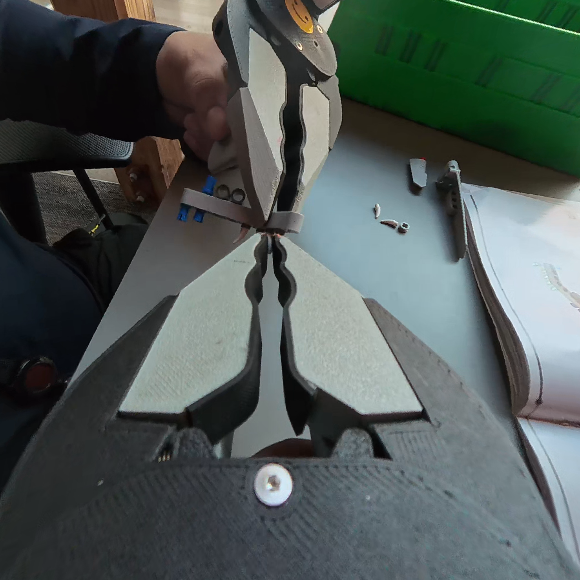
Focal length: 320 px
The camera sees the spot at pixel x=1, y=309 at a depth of 9 inches.
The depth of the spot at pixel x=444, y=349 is 8 inches.
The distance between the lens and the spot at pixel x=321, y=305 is 4 inches.
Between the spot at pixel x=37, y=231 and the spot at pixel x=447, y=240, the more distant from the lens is the spot at pixel x=37, y=231.
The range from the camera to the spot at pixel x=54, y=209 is 43 inches.
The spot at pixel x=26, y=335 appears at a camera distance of 9 inches.
